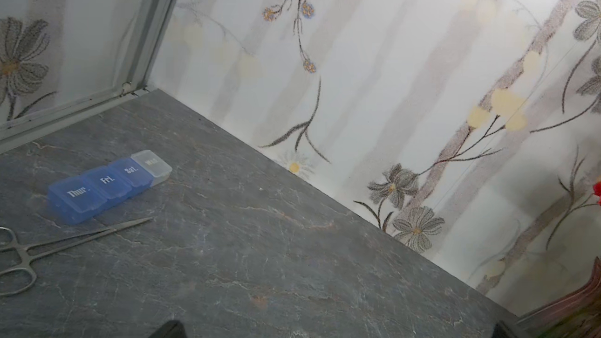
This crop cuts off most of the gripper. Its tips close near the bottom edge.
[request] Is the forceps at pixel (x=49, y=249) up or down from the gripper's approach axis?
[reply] down
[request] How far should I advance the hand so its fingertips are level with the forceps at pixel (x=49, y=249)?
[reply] around 5.3 inches
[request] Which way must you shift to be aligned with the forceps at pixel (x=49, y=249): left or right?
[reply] left
